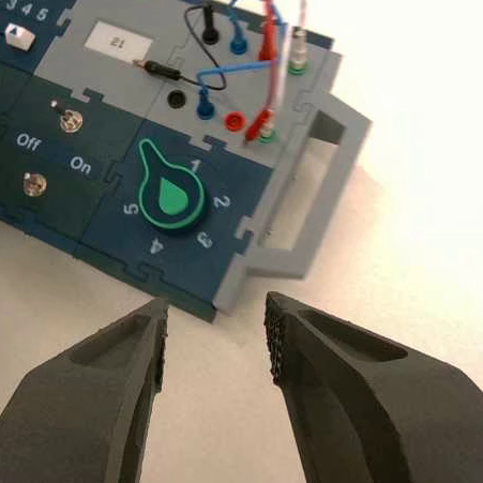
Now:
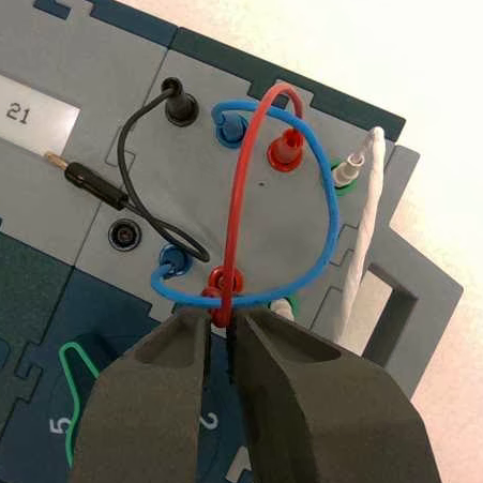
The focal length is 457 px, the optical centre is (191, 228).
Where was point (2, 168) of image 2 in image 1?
[106, 69]
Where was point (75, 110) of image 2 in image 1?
[150, 40]
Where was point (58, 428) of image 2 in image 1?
[129, 210]
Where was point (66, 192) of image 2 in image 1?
[143, 79]
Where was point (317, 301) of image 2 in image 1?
[288, 131]
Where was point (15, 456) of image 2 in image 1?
[99, 230]
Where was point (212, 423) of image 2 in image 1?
[226, 202]
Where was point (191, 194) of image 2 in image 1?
[215, 78]
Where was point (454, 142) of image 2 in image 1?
[382, 92]
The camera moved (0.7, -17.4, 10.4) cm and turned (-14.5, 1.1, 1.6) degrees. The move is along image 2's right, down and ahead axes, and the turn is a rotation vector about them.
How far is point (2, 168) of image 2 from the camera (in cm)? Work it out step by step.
In image 1: (106, 69)
Lens distortion: small
With the camera's turn undone = (106, 69) rotated by (14.5, -1.1, -1.6) degrees = (78, -75)
Disparity in y = -75 - 168 = -243 px
Pixels from centre = -75 - 228 = -303 px
Depth = (focal length · move down - pixels from centre · move ahead) / disparity = (457 · (-17.4) - (-303) · 10.4) / (-243) = (-7951.8 - (-3151.2)) / (-243) = -4800.6 / (-243) = 19.8 cm
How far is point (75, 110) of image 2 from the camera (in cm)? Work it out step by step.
In image 1: (150, 40)
Lens distortion: small
With the camera's turn undone = (150, 40) rotated by (14.5, -1.1, -1.6) degrees = (126, -114)
Disparity in y = -114 - 110 = -224 px
Pixels from centre = -114 - 228 = -342 px
Depth = (focal length · move down - pixels from centre · move ahead) / disparity = (457 · (-17.4) - (-342) · 10.4) / (-224) = (-7951.8 - (-3556.8)) / (-224) = -4395 / (-224) = 19.6 cm
